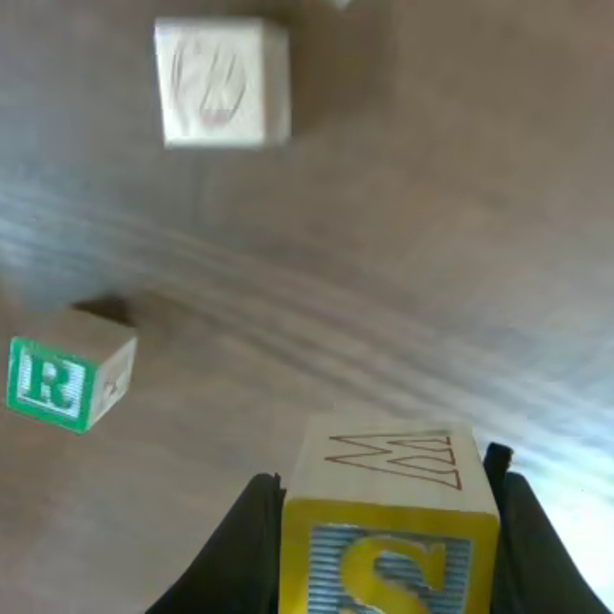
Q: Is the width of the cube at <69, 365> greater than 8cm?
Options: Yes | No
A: No
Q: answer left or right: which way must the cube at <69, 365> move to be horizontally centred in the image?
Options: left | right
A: right
